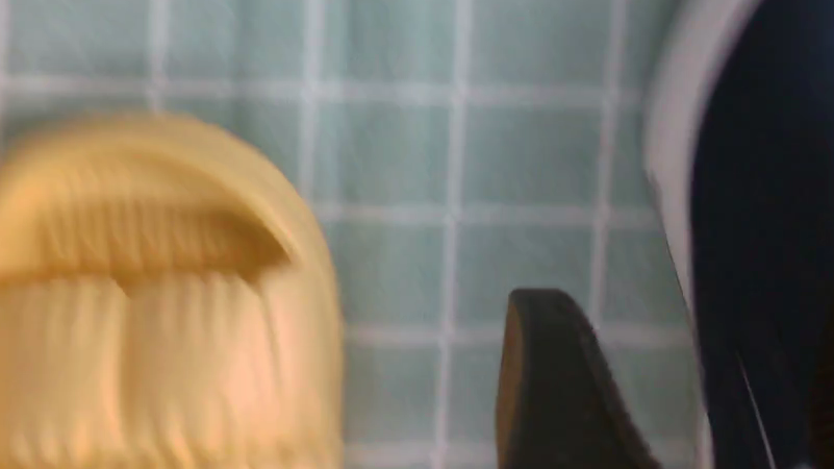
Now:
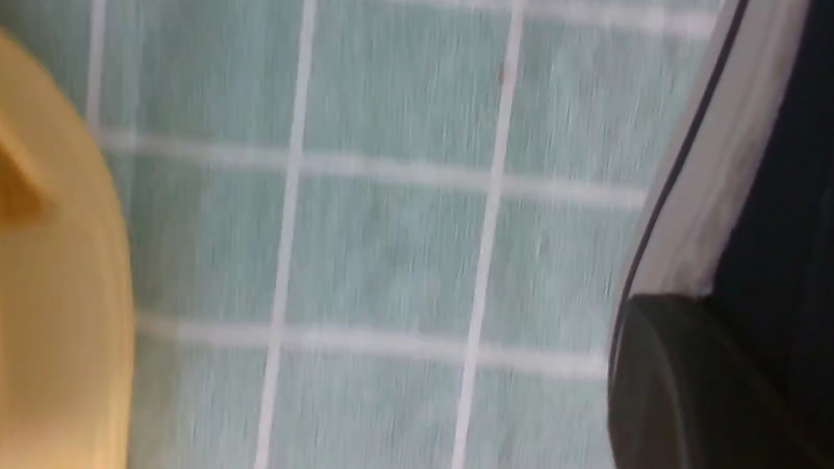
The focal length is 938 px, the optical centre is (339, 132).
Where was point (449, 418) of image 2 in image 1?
hidden
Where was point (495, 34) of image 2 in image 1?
[589, 114]
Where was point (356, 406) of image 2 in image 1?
hidden
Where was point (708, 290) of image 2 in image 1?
on the gripper
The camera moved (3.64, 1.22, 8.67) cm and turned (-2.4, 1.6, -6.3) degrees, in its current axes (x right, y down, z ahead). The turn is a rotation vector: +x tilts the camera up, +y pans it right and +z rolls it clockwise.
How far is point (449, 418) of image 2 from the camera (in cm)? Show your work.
Same point in image 1: hidden, so can't triangulate
Estimated depth ~ 22.6 cm
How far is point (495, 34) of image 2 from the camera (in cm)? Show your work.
Same point in image 1: (589, 114)
Lens distortion: small
Corrected for the turn = (589, 114) rotated by (2.4, -1.6, 6.3) degrees = (564, 101)
Shift in x = 564 - 495 = 69 px
Pixels from centre = 564 - 339 = 225 px
Depth = (focal length * move right - pixels from centre * move ahead) / shift = (938 * 3.64 - 225 * 8.67) / 69 = (3414.32 - 1950.75) / 69 = 1463.57 / 69 = 21.2 cm
